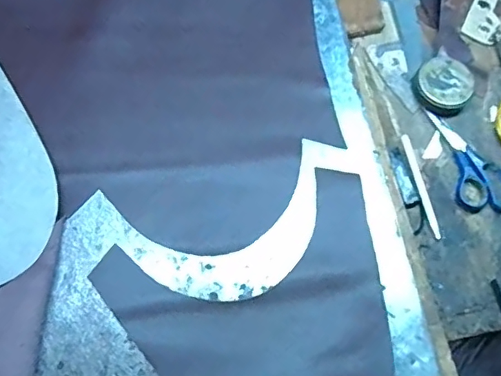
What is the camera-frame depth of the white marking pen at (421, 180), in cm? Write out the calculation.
Edge pixels: (403, 134), (439, 239)
Real size parallel to the image plane: about 14.4 cm
Size in pixels = sqrt((439 - 403)^2 + (239 - 134)^2) = 111 px
Focal length: about 500 px
Depth = focal length * real size / size in pixels = 500 * 14.4 / 111 = 64.9 cm
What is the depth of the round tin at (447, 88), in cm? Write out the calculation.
Edge pixels: (418, 69), (468, 102)
Real size parallel to the image plane: about 8.0 cm
Size in pixels = sqrt((468 - 418)^2 + (102 - 69)^2) = 60 px
Depth = focal length * real size / size in pixels = 500 * 8.0 / 60 = 66.7 cm
